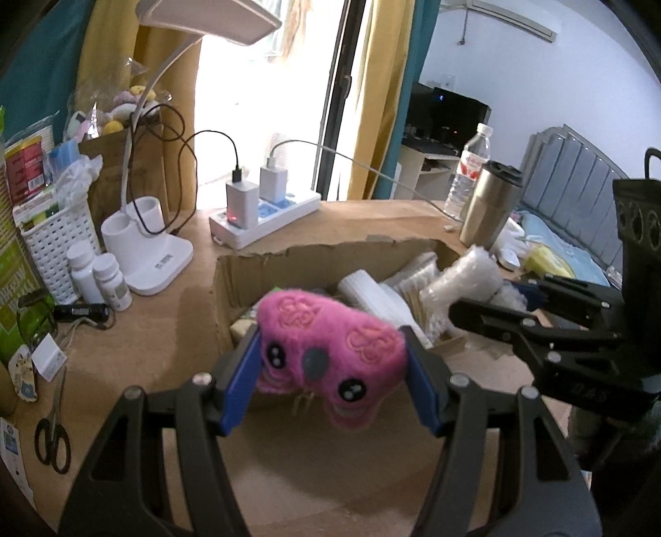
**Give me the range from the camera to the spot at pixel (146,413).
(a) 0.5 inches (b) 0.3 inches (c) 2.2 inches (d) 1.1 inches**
c

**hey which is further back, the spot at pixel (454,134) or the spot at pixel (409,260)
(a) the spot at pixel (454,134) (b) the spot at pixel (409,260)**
a

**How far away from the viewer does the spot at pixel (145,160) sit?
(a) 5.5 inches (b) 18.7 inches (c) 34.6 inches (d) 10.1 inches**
d

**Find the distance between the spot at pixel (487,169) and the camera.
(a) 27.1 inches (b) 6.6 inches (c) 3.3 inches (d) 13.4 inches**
d

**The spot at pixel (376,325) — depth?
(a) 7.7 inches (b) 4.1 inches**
b

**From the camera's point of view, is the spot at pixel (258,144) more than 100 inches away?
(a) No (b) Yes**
a

